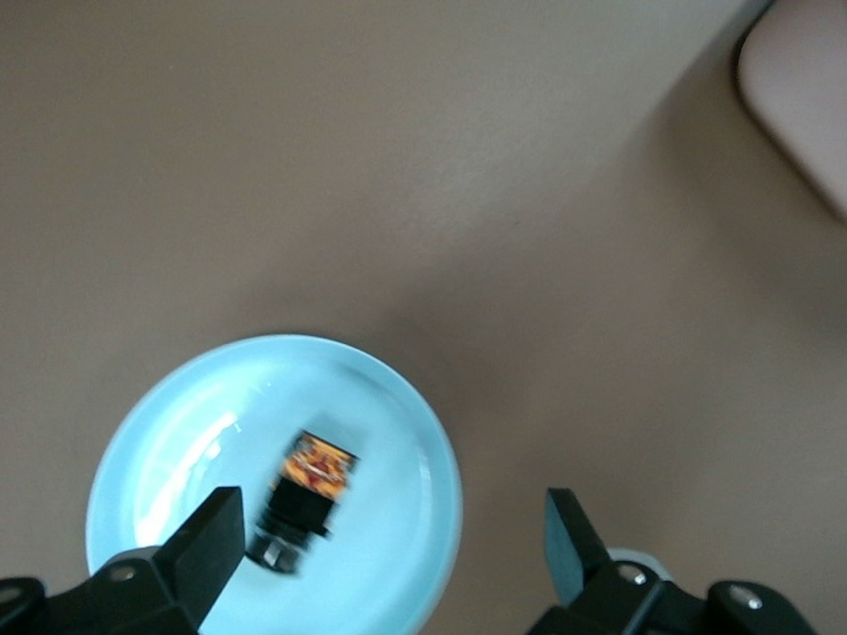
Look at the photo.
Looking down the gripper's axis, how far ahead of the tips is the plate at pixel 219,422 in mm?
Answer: 109
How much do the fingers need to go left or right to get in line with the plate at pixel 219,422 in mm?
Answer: 101 left
